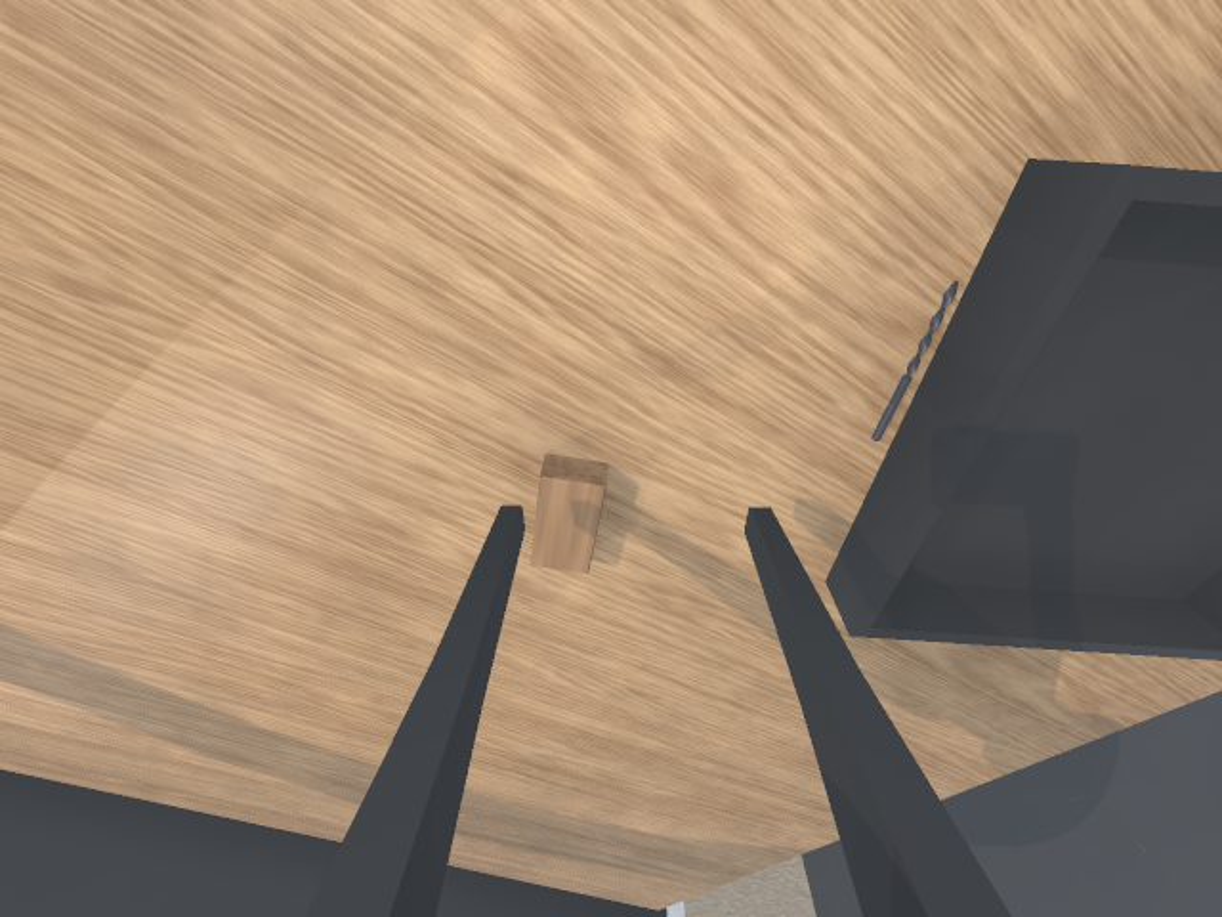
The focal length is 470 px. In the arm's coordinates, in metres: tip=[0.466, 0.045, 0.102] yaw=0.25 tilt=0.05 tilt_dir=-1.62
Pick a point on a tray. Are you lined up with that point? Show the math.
Tray: pixel (1075, 442)
Where the gripper would land: (633, 451)
Offset right in the picture ≈ 0.168 m
Offset up in the picture ≈ 0.010 m
Picture right, in the arm's axes = (cos(yaw), sin(yaw)) = (cos(0.25), sin(0.25)) = (0.969, 0.247)
Picture up, in the arm's axes = (-sin(yaw), cos(yaw)) = (-0.247, 0.969)
Move = offset right × picture right + offset up × picture up = 0.168 × (0.969, 0.247) + 0.010 × (-0.247, 0.969) = (0.160, 0.051) m
Goal = tip + move = (0.466, 0.045) + (0.160, 0.051) = (0.626, 0.096) m
Length of the move = √(0.160² + 0.051²) = 0.168 m
Lined up (within 0.02 m)? 0.168 ≥ 0.02, so no
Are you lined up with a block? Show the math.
Block: pixel (568, 512)
Where the gripper would land: (633, 451)
Offset right in the picture ≈ -0.025 m
Offset up in the picture ≈ -0.018 m
Picture right, in the arm's axes = (cos(yaw), sin(yaw)) = (cos(0.25), sin(0.25)) = (0.969, 0.247)
Picture up, in the arm's axes = (-sin(yaw), cos(yaw)) = (-0.247, 0.969)
Move = offset right × picture right + offset up × picture up = -0.025 × (0.969, 0.247) + (-0.018) × (-0.247, 0.969) = (-0.020, -0.024) m
Goal = tip + move = (0.466, 0.045) + (-0.020, -0.024) = (0.446, 0.021) m
Length of the move = √((-0.020)² + (-0.024)²) = 0.031 m
Lined up (within 0.02 m)? 0.031 ≥ 0.02, so no
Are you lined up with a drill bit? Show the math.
Drill bit: pixel (913, 363)
Where the gripper would land: (633, 451)
Offset right in the picture ≈ 0.097 m
Offset up in the picture ≈ 0.040 m
Picture right, in the arm's axes = (cos(yaw), sin(yaw)) = (cos(0.25), sin(0.25)) = (0.969, 0.247)
Picture up, in the arm's axes = (-sin(yaw), cos(yaw)) = (-0.247, 0.969)
Move = offset right × picture right + offset up × picture up = 0.097 × (0.969, 0.247) + 0.040 × (-0.247, 0.969) = (0.084, 0.063) m
Goal = tip + move = (0.466, 0.045) + (0.084, 0.063) = (0.550, 0.108) m
Length of the move = √(0.084² + 0.063²) = 0.105 m
Lined up (within 0.02 m)? 0.105 ≥ 0.02, so no
